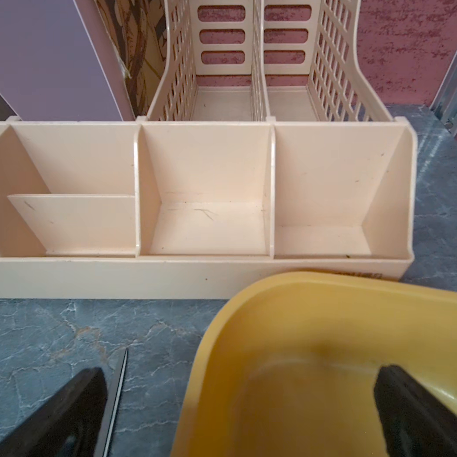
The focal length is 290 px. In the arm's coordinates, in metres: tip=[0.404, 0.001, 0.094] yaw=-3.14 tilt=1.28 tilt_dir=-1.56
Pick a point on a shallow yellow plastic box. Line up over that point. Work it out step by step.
Shallow yellow plastic box: at (280, 420)
Going straight down, the gripper lands at: (240, 448)
Gap right in the picture ~ 0.022 m
Gap up in the picture ~ 0.012 m
Picture right, in the arm's axes = (cos(yaw), sin(yaw)) = (cos(-3.14), sin(-3.14)) = (-1.000, -0.002)
Picture up, in the arm's axes = (-sin(yaw), cos(yaw)) = (0.002, -1.000)
Move = gap right * picture right + gap up * picture up = 0.022 * (-1.000, -0.002) + 0.012 * (0.002, -1.000) = (-0.022, -0.012) m
Goal = tip + move = (0.404, 0.001) + (-0.022, -0.012) = (0.382, -0.011) m
Length of the move = sqrt((-0.022)**2 + (-0.012)**2) = 0.025 m
Lined up before moving (within 0.02 m)? 0.025 >= 0.02, so no
